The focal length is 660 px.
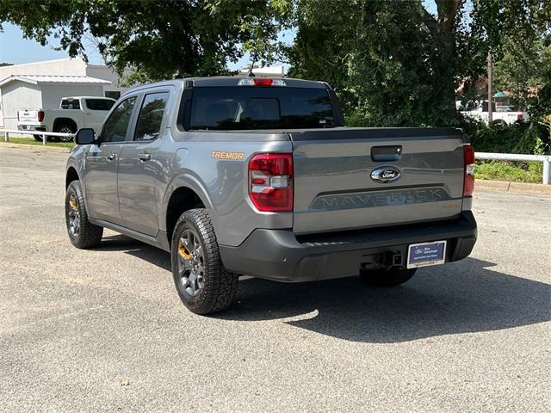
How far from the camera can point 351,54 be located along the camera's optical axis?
56.0 ft

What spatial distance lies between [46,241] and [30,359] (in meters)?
3.97

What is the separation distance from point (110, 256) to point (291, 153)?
3.57 m

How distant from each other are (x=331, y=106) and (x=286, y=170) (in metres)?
2.33

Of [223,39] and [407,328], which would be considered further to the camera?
[223,39]

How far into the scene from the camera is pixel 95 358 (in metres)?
4.29

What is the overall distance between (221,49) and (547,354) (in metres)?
22.3

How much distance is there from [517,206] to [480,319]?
6489 millimetres

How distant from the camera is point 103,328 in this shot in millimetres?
4875

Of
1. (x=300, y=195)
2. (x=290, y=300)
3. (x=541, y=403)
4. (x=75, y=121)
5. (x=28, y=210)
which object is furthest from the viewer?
(x=75, y=121)

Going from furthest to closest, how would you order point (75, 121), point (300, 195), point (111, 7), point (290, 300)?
point (75, 121)
point (111, 7)
point (290, 300)
point (300, 195)

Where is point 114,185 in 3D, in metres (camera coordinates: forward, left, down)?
(6.54, 1.61, -0.21)

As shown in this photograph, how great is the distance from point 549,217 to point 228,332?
6714mm

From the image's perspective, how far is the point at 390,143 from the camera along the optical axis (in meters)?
4.74

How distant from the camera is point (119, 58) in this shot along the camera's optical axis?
2573 cm

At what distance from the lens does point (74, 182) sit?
767 centimetres

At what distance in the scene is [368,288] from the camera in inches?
235

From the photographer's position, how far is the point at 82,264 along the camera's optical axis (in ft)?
22.6

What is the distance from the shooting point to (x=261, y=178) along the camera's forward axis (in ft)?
14.5

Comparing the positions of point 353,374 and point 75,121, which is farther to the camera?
point 75,121

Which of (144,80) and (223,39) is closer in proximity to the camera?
(223,39)

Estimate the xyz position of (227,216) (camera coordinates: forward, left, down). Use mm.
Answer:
(4715, 343, 71)

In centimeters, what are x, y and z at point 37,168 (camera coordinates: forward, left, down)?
(1792, 650, -105)
